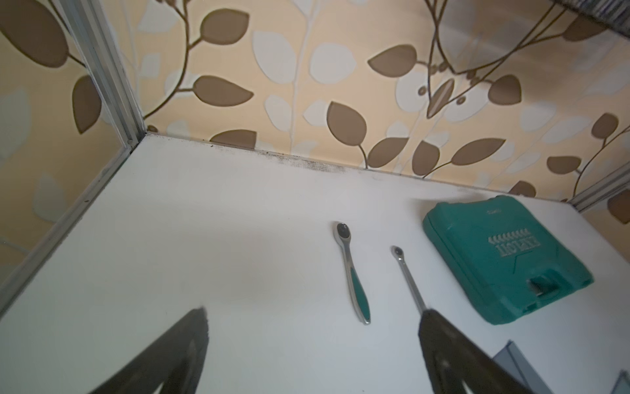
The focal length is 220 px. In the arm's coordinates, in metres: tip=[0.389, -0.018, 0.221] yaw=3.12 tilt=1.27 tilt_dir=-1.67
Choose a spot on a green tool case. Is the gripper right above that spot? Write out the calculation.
Green tool case: at (515, 270)
Spot straight below the gripper: (265, 388)
Gap right in the picture: about 0.371 m
Gap up in the picture: about 0.142 m
Picture right, in the arm's axes = (cos(yaw), sin(yaw)) = (cos(3.12), sin(3.12)) = (-1.000, 0.022)
Picture up, in the arm's axes = (-sin(yaw), cos(yaw)) = (-0.022, -1.000)
Move = gap right * picture right + gap up * picture up = 0.371 * (-1.000, 0.022) + 0.142 * (-0.022, -1.000) = (-0.374, -0.134) m
New position = tip + move = (0.389, -0.018) + (-0.374, -0.134) = (0.015, -0.152) m
Length of the move = sqrt((-0.374)^2 + (-0.134)^2) = 0.397 m
Lined up (within 0.02 m)? 0.397 >= 0.02, so no
